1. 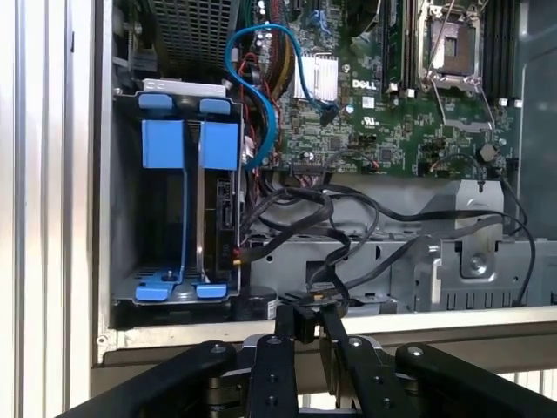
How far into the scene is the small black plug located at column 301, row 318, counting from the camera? 142 millimetres
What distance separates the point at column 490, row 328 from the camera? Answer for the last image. 221 millimetres
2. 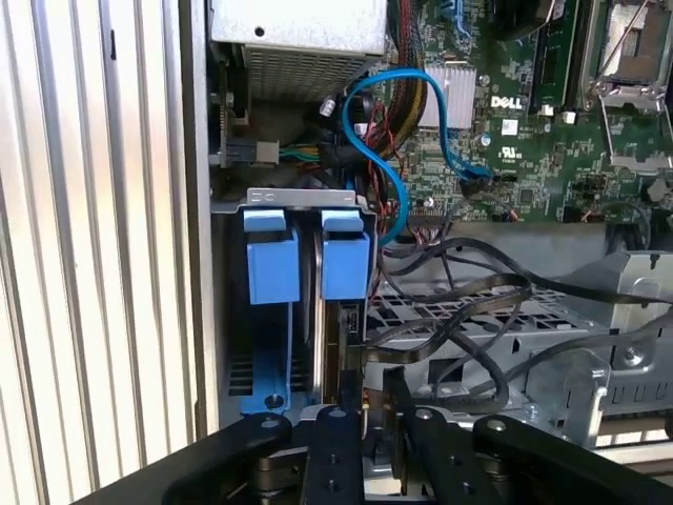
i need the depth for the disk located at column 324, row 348 192 millimetres
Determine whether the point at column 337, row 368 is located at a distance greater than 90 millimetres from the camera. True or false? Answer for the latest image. true
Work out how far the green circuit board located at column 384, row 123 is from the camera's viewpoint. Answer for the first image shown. 363 millimetres
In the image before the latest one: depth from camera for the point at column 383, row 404 76 millimetres
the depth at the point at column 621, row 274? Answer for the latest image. 278 millimetres
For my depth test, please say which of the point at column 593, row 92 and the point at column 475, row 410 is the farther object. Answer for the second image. the point at column 593, row 92
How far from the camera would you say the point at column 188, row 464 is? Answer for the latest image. 90 millimetres
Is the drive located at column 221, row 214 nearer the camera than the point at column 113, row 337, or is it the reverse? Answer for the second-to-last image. the point at column 113, row 337
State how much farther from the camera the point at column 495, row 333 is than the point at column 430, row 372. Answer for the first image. 128 millimetres
